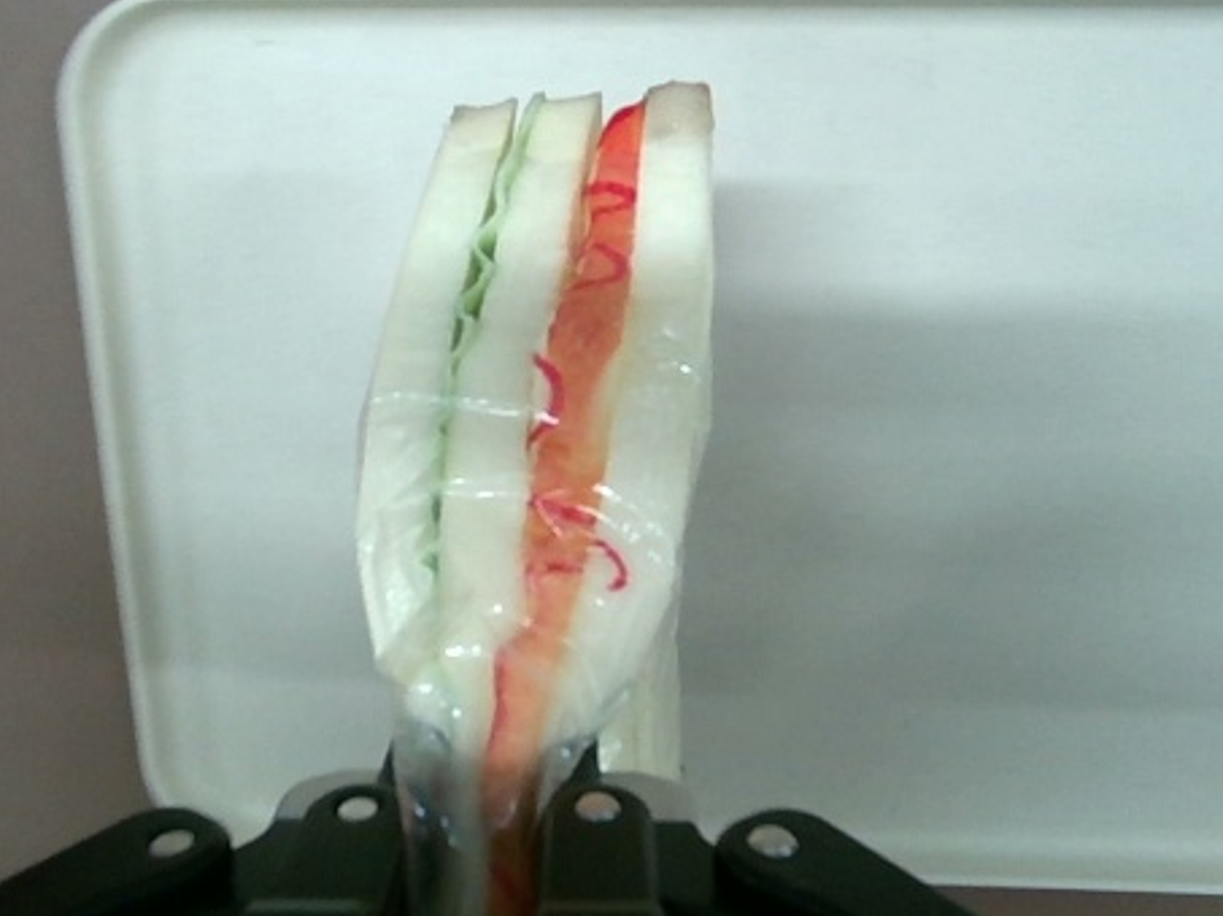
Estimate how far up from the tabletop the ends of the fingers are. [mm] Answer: 148
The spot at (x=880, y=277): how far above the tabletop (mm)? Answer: 0
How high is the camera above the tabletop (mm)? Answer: 291
